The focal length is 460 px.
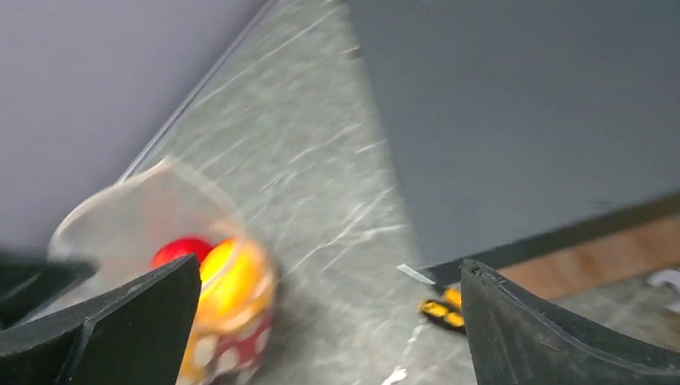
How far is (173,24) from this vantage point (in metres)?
0.765

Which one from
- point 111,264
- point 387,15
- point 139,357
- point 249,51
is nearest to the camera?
point 139,357

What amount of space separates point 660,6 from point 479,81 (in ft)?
0.365

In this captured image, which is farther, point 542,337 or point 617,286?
point 617,286

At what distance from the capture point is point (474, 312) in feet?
0.424

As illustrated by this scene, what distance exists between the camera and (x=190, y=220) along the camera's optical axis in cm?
45.2

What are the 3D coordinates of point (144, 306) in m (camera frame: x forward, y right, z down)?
(0.108, -0.047, 0.027)

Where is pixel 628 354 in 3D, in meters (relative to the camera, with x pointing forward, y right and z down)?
(0.072, 0.047, 0.026)

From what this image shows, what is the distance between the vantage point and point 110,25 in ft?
2.225

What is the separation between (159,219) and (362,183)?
0.284 metres

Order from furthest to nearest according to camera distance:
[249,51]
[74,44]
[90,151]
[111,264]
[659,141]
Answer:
[249,51], [90,151], [74,44], [111,264], [659,141]

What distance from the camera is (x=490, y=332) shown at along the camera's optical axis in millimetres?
115

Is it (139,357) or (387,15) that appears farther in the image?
(387,15)

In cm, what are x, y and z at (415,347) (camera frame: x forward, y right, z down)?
(50.7, 8.5, 17.6)

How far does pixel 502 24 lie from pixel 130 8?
59.8 cm

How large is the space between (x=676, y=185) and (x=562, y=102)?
7.5cm

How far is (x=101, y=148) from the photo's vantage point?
0.733 metres

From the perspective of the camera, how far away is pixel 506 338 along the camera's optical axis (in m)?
0.103

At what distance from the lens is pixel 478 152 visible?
0.268 metres

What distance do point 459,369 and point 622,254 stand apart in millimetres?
221

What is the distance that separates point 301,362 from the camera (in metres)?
0.528

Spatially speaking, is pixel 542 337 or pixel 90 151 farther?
pixel 90 151

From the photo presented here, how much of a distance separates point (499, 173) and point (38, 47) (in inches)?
24.74
